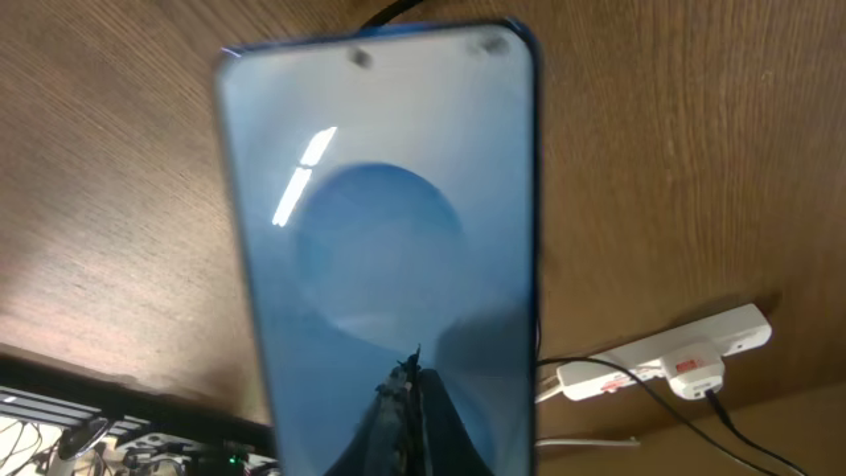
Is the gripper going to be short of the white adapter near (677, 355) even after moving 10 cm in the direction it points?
yes
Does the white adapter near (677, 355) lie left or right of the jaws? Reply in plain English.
right
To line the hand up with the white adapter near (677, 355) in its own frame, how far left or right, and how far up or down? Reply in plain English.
It's 24.9 cm right and 21.4 cm down in the gripper's frame.
